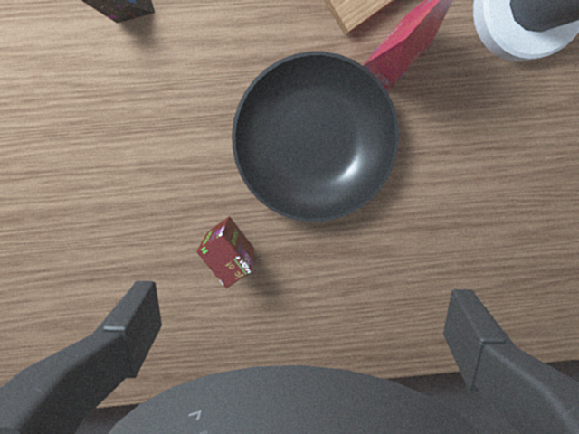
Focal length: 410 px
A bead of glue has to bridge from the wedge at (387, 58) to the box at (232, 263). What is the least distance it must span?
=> 7.0 inches.
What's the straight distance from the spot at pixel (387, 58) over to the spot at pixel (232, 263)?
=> 7.5 inches.
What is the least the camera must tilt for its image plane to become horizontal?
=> 13°.
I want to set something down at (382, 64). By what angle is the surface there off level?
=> 90°.
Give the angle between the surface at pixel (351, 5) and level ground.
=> 0°.
